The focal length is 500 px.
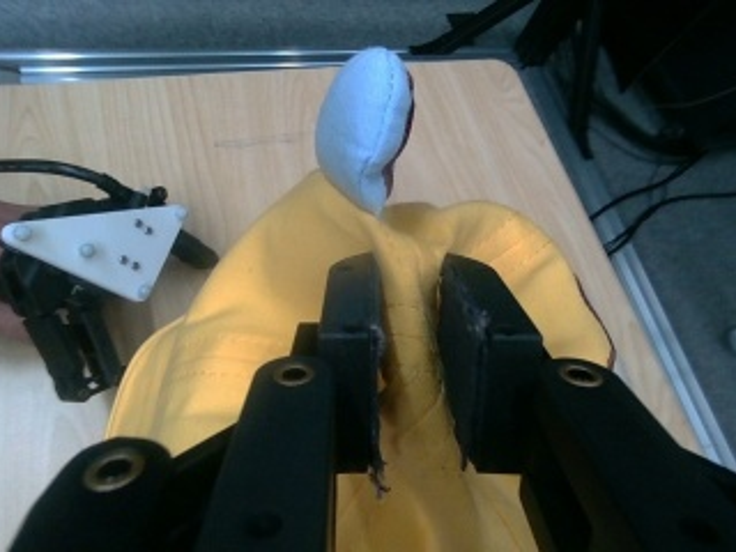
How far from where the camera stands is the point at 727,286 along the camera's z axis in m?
1.331

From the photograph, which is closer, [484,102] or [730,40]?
[484,102]

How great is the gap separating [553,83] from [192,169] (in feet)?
4.542

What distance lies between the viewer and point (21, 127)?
39.4 cm

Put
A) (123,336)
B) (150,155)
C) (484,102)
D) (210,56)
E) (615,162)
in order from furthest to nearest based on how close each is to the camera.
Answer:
(615,162), (210,56), (484,102), (150,155), (123,336)

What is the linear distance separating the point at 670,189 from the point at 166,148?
1442 millimetres

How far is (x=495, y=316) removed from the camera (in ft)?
0.262

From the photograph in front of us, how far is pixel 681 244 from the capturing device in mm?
1354

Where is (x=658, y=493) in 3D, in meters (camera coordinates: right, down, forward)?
(0.029, 0.022, 0.051)

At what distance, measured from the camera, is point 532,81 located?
58.70 inches

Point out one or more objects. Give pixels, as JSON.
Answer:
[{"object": "yellow hat", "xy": [251, 311]}]

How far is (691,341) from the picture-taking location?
123.3cm

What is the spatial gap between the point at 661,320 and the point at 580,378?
1.348 m

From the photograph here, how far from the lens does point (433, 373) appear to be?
94 mm

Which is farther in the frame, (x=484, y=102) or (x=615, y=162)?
(x=615, y=162)

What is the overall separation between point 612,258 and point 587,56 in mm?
514

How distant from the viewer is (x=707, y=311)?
1283 mm

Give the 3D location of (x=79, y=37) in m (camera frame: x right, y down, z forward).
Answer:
(-0.705, -0.582, 1.196)
